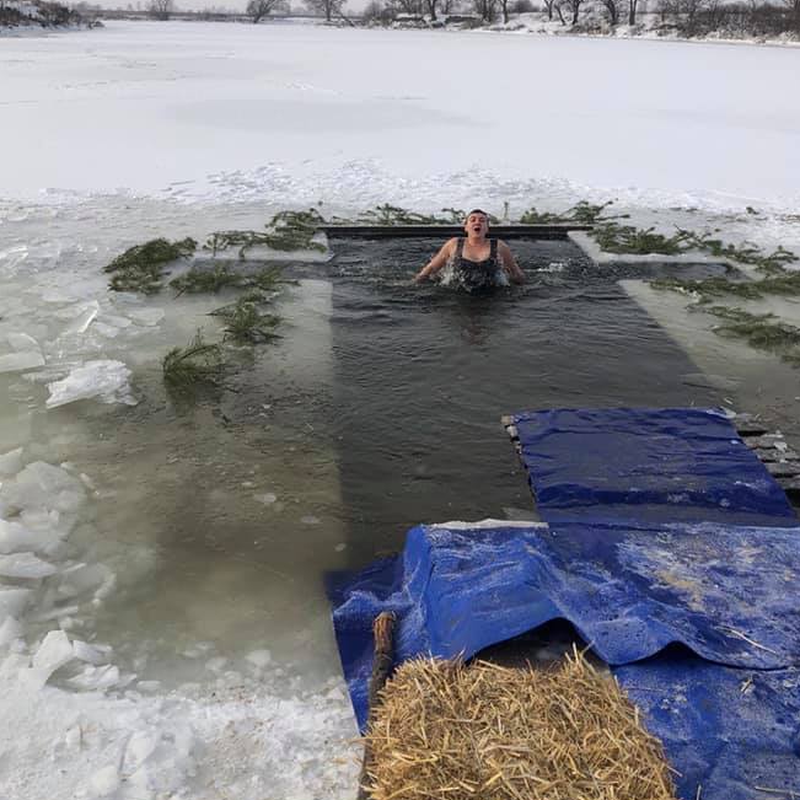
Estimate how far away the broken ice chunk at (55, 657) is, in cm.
302.3
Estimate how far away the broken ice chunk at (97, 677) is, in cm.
295.2
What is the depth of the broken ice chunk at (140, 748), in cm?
261.9
